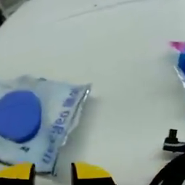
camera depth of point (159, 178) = 3.9 inches
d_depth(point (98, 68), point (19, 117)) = 1.2 inches
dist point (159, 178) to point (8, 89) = 9.5 inches
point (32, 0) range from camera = 32.0 inches
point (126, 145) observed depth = 5.2 inches
